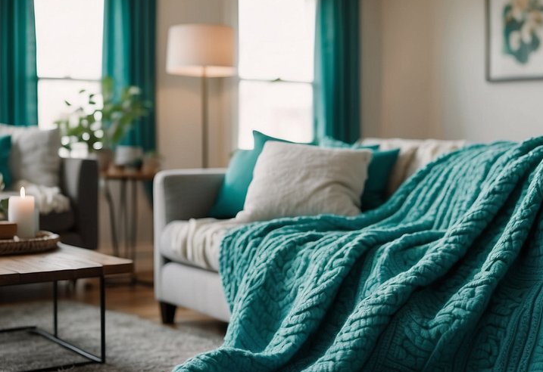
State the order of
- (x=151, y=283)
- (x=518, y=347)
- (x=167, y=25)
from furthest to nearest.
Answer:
1. (x=167, y=25)
2. (x=151, y=283)
3. (x=518, y=347)

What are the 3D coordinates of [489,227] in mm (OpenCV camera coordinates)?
(625, 120, 2576)

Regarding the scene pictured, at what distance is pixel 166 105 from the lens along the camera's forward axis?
5.80m

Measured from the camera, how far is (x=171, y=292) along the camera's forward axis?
3709mm

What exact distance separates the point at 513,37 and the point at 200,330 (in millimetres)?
2983

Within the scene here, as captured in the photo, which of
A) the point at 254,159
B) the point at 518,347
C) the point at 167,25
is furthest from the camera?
the point at 167,25

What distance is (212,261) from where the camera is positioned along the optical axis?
336 cm

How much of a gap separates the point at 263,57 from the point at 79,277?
3.70 metres

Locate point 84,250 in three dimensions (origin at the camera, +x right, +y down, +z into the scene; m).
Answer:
(-0.64, 0.22, 3.11)

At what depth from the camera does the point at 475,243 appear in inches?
100

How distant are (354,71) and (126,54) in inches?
67.0

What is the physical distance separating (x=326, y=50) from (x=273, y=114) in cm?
58

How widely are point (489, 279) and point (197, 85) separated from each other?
385 centimetres

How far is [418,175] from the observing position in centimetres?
334

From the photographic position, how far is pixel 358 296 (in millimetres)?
2566

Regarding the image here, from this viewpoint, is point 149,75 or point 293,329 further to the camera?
point 149,75

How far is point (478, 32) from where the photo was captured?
227 inches

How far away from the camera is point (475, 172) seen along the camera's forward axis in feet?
9.84

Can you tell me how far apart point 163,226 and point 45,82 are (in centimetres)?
207

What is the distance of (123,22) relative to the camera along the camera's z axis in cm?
554

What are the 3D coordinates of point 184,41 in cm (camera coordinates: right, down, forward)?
(-49, -82, 513)

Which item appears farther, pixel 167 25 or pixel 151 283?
pixel 167 25

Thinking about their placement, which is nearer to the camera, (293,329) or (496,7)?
(293,329)
